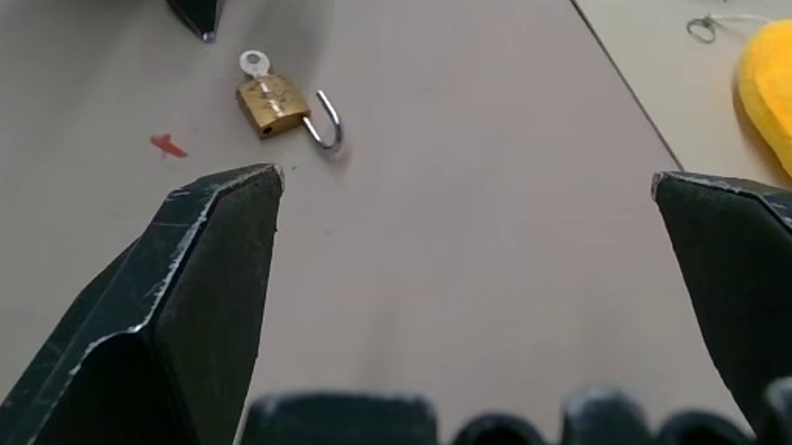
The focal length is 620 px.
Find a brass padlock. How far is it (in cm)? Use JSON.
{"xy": [273, 105], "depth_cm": 24.1}
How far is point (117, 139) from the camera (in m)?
0.226
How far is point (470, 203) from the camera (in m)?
0.241
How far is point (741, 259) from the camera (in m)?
0.079
